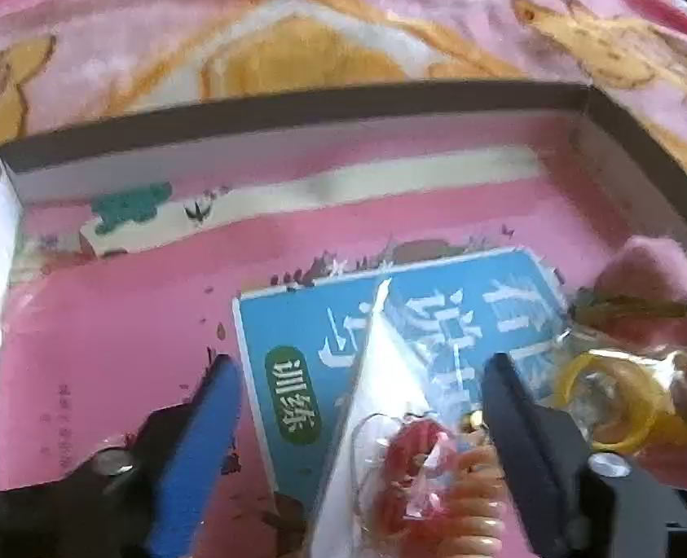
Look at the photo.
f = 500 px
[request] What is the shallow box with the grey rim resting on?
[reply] A patterned pink fabric
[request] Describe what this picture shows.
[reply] Two gripper fingers reach over a shallow box holding a pink printed surface with a blue panel of Chinese writing, along with small items in clear plastic, all set on a patterned pink cloth.
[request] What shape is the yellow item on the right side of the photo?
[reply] A ring
[request] Which one is less deep in the scene, the spot at pixel column 623, row 383 or the spot at pixel column 32, row 302?
[reply] spot at pixel column 623, row 383
[request] In this image, is the spot at pixel column 428, row 481 over 0.16 meters away from the camera? True or false?
[reply] false
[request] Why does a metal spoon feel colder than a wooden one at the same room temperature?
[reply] Metal conducts heat away from your hand faster than wood does.
